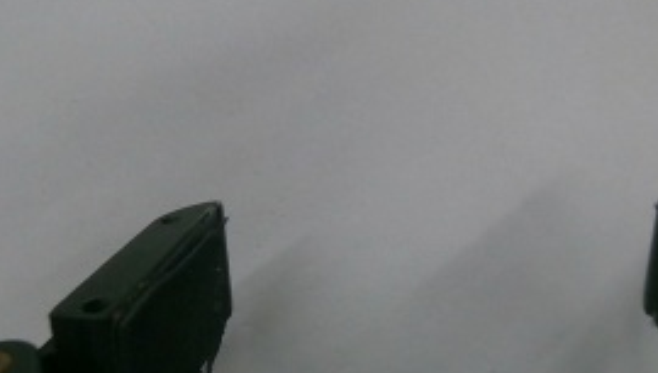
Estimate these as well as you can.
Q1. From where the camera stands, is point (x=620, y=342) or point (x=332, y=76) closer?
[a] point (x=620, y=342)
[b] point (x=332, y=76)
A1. [a] point (x=620, y=342)

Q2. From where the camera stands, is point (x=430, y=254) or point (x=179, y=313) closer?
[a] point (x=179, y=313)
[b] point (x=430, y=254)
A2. [a] point (x=179, y=313)

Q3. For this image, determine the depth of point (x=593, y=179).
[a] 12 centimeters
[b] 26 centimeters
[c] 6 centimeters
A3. [a] 12 centimeters

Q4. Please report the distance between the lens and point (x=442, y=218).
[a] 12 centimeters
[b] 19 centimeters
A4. [a] 12 centimeters

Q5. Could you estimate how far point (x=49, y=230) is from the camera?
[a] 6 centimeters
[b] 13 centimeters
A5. [b] 13 centimeters

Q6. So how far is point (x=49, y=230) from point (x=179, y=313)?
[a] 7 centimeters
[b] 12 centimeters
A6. [a] 7 centimeters

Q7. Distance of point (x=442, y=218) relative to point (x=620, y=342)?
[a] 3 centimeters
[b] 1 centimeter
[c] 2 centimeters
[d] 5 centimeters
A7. [d] 5 centimeters

